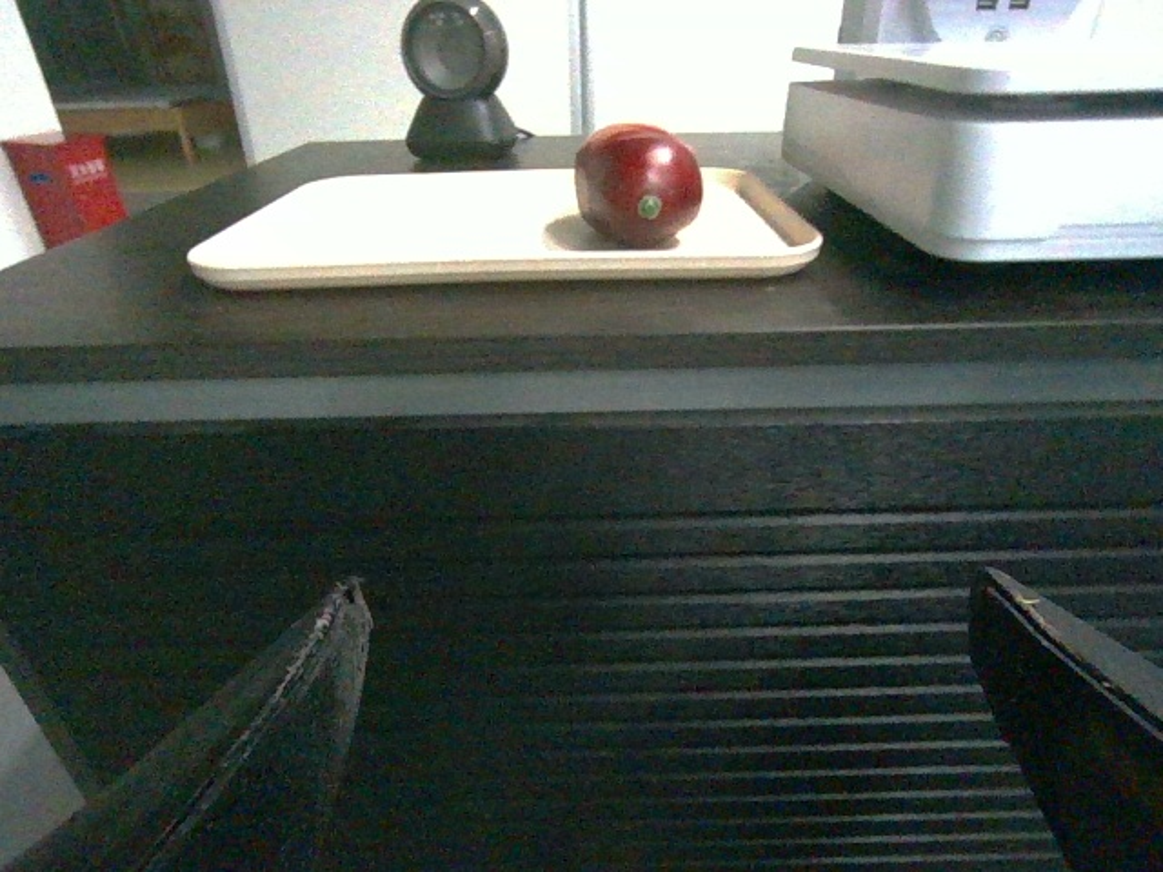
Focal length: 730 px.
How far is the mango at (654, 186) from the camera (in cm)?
36.5
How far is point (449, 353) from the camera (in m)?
0.287
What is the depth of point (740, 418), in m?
0.302
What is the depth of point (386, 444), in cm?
30.2
